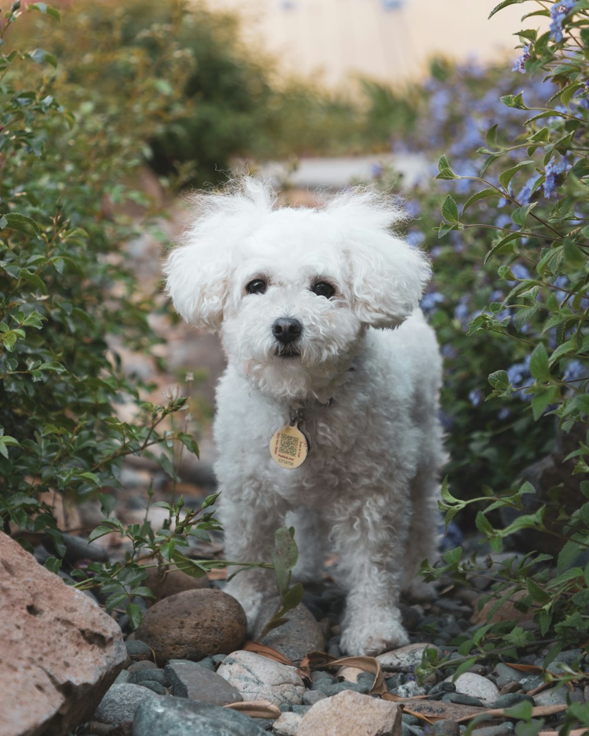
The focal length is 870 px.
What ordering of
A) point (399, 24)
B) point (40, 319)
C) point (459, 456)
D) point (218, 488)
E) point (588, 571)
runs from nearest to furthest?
point (588, 571) → point (40, 319) → point (218, 488) → point (459, 456) → point (399, 24)

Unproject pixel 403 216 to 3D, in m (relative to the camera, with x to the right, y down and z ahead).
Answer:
(0.37, -0.51, 2.95)

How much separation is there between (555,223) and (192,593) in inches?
59.0

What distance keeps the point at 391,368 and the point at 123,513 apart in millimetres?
1703

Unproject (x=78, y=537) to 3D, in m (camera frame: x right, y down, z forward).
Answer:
(-0.81, 0.64, 3.26)

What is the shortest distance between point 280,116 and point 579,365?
23.0 ft

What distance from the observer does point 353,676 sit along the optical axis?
2586 millimetres

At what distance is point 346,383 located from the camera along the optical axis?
8.98ft

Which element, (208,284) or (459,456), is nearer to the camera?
(208,284)

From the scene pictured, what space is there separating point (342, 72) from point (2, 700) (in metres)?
11.4

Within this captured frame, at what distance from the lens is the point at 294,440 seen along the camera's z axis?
8.76 ft

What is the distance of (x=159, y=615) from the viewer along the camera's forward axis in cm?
258

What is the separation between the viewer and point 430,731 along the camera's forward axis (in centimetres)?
213

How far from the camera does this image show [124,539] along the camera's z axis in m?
3.79

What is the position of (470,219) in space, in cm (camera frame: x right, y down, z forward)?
(86, -72, 425)

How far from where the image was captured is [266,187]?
3020mm

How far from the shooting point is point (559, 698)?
221cm

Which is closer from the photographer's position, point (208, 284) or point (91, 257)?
point (208, 284)

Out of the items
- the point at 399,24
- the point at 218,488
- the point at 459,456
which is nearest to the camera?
the point at 218,488

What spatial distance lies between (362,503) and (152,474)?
2049 mm

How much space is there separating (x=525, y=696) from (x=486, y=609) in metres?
0.61

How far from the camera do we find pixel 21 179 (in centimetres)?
335

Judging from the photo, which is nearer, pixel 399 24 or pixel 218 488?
pixel 218 488
